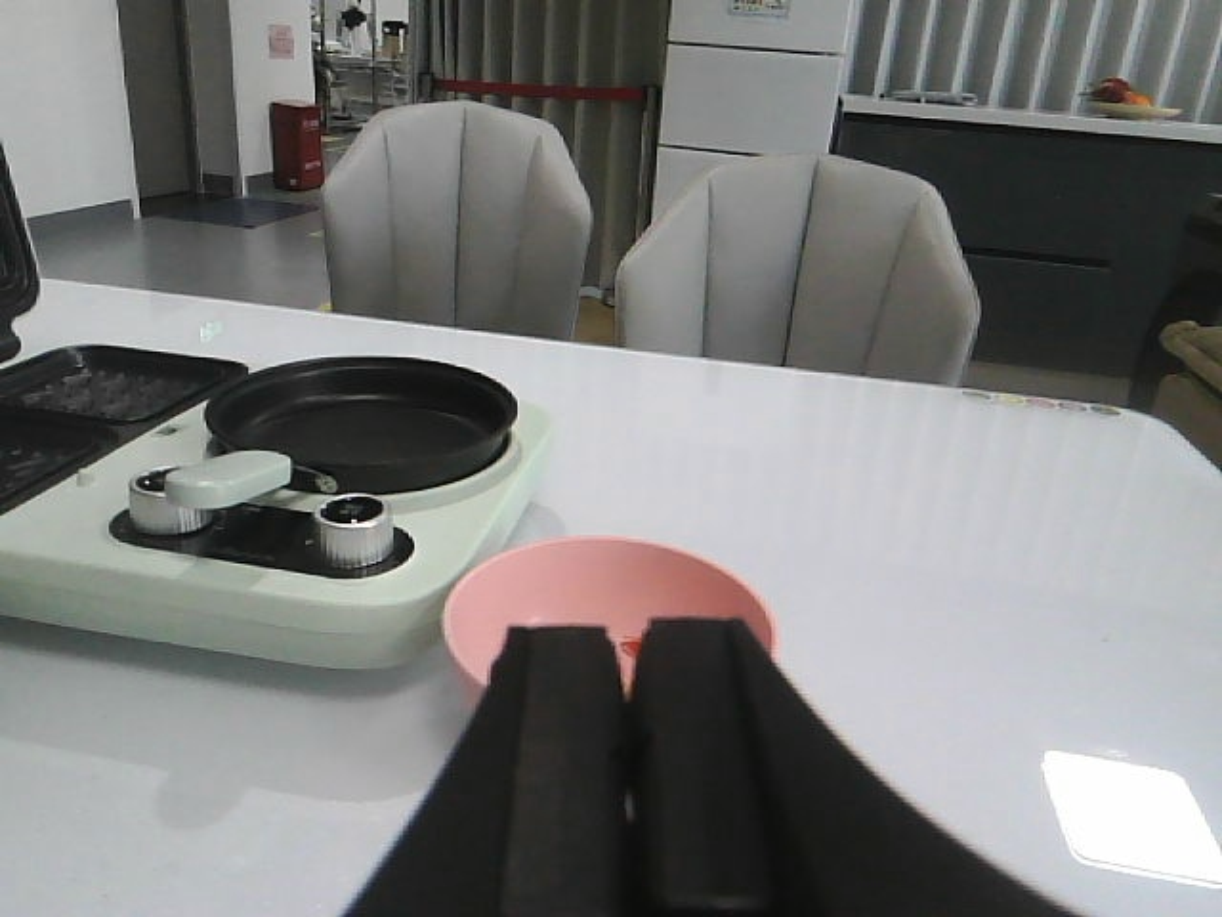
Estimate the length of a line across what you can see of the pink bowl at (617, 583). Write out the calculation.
True span ~ 13.0 cm
Edge pixels: (443, 619), (763, 602)
Apparent span = sqrt((763 - 443)**2 + (619 - 602)**2) = 320 px
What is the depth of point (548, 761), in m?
0.087
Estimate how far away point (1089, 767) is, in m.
0.398
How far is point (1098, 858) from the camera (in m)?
0.352
